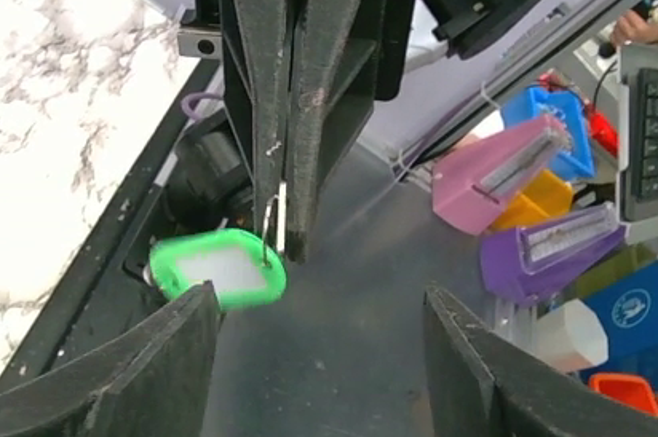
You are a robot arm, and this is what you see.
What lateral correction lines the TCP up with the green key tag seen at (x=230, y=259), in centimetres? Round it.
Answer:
2 left
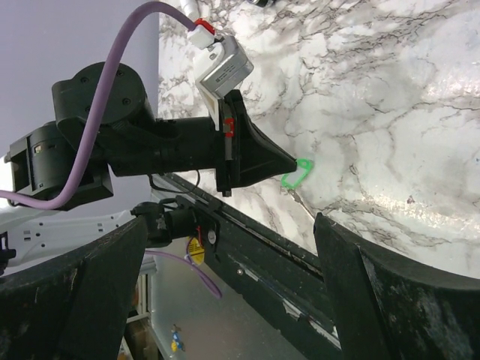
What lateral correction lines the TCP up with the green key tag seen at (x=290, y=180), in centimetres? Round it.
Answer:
8 right
